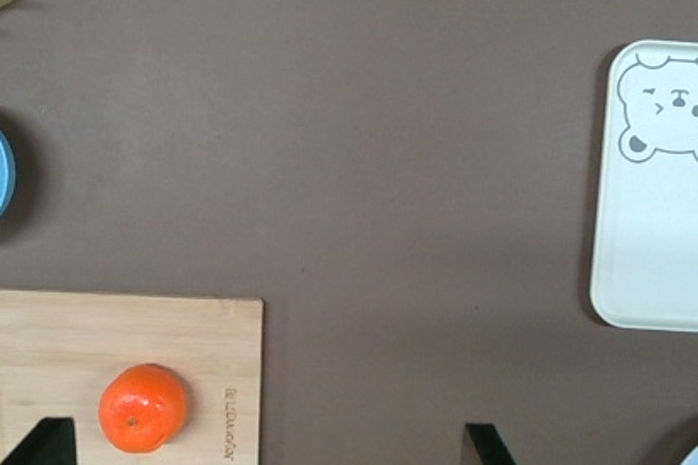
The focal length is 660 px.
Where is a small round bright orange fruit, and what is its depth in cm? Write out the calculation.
Location: (146, 403)
Endpoints: (110, 441), (176, 375)
Apparent span = sqrt((176 - 110)^2 + (441 - 375)^2) = 93 px
Physical span ≈ 7.7 cm
Depth = focal length * physical span / apparent span = 660 * 7.7 / 93 = 54.6 cm
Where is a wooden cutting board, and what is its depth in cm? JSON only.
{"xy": [56, 344], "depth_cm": 61.4}
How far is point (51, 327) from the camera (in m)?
0.613
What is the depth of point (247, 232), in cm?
61.9
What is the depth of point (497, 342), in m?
0.621
